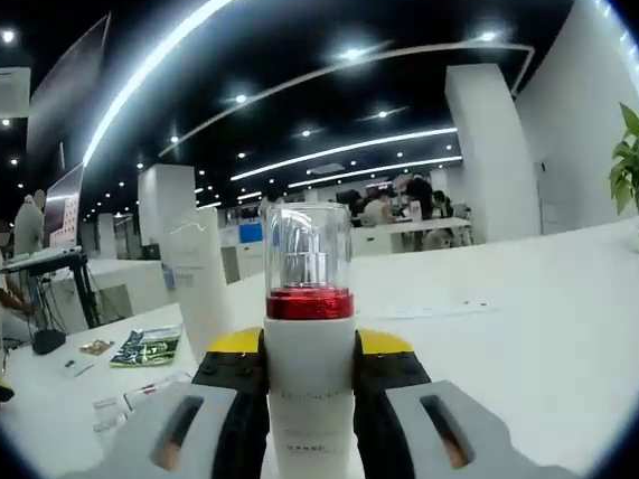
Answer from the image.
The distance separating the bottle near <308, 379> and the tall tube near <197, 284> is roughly 0.3 ft.
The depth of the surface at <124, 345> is 0.9 ft.
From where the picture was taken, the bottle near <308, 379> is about 0.3 ft away.
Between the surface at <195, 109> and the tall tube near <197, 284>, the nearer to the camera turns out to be the tall tube near <197, 284>.
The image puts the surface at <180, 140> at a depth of 10.8 ft.
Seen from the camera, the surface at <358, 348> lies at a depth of 0.3 ft.
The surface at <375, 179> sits 14.8 ft from the camera.
